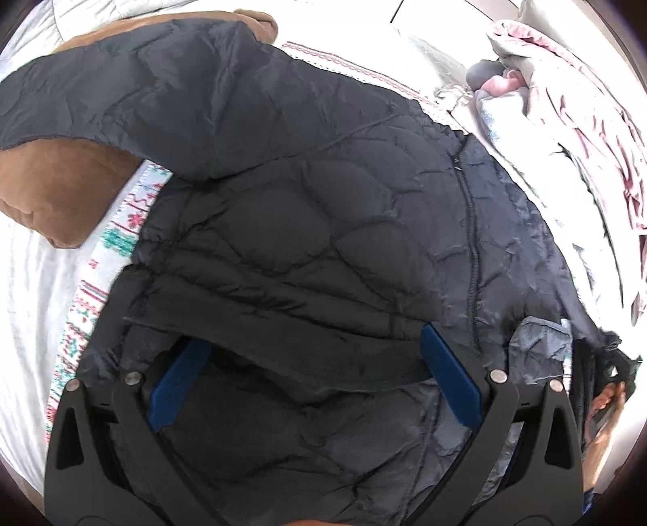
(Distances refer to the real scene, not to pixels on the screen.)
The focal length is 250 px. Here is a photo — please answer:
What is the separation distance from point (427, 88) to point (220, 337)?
0.602m

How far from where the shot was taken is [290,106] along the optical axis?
19.3 centimetres

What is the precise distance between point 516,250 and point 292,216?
0.285 metres

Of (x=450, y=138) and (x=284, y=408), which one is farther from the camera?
(x=450, y=138)

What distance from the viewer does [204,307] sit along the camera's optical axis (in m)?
0.117

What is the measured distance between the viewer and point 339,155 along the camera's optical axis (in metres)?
0.197

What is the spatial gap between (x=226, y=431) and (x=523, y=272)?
0.343 m

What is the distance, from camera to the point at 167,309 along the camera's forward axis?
10.9 cm

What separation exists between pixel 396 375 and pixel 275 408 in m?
0.067

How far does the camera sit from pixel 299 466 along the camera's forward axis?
0.325 feet

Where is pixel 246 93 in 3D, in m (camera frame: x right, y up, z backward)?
(-0.057, 0.137, -0.173)

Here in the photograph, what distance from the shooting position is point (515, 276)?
0.223 metres

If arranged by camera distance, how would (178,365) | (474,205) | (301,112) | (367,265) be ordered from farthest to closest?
1. (474,205)
2. (301,112)
3. (367,265)
4. (178,365)

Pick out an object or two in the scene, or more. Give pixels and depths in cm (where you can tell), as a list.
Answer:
- brown cushion (53,190)
- black quilted jacket (324,227): 16.9 cm

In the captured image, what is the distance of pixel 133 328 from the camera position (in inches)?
4.17

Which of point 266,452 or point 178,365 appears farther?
point 266,452

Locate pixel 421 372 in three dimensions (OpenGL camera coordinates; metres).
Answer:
(0.061, -0.066, -0.122)

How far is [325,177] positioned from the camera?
184 mm
